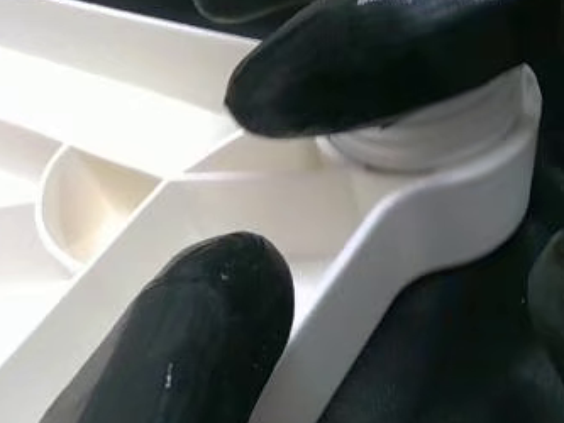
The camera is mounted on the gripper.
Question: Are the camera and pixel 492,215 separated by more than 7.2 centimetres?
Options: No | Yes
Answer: Yes

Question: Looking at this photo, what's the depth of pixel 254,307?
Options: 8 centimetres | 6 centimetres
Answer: 8 centimetres

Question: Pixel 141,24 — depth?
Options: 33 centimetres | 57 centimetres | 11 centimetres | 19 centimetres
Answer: 19 centimetres

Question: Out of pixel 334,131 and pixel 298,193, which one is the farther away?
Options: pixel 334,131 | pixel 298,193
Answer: pixel 298,193

